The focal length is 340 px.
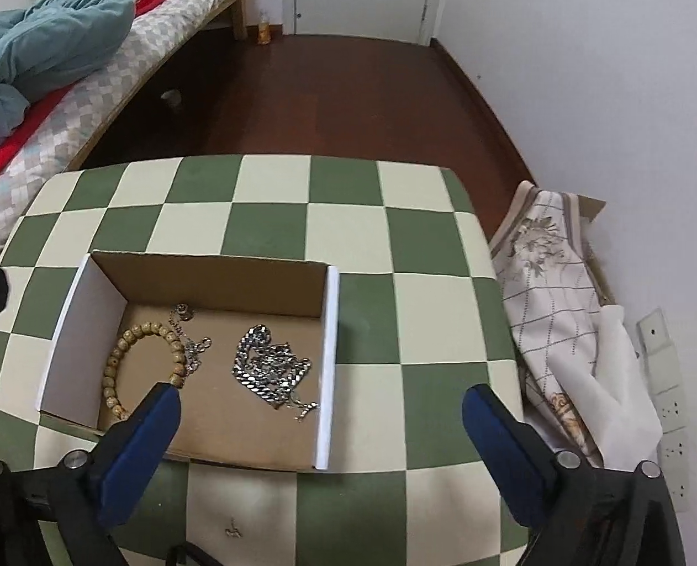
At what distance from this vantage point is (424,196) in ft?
1.161

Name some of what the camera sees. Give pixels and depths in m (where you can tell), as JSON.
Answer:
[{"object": "patterned cloth", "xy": [549, 301], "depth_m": 0.568}, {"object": "wooden bead bracelet", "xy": [140, 350]}, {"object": "thin silver chain", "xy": [193, 352]}]

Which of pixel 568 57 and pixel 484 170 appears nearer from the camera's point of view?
pixel 568 57

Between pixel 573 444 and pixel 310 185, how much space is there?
1.943ft

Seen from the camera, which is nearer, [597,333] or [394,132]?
[597,333]

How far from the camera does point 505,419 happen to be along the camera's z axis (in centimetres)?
8.3

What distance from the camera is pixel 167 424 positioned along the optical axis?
8.6 cm

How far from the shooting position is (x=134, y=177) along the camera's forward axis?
13.04 inches

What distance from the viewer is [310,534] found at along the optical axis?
0.597ft

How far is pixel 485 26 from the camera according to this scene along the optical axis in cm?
114.8

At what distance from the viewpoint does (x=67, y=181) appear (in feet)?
1.058

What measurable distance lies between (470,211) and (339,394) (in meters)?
0.242

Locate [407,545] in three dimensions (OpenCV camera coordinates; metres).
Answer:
(0.046, 0.182, 0.183)

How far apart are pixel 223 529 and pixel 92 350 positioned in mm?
160

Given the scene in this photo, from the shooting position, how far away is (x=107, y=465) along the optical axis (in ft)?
0.184

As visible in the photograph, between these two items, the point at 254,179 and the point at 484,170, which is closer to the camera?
the point at 254,179

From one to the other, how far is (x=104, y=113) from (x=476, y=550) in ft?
2.748

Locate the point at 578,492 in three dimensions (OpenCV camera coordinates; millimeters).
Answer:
(53, 46, 52)
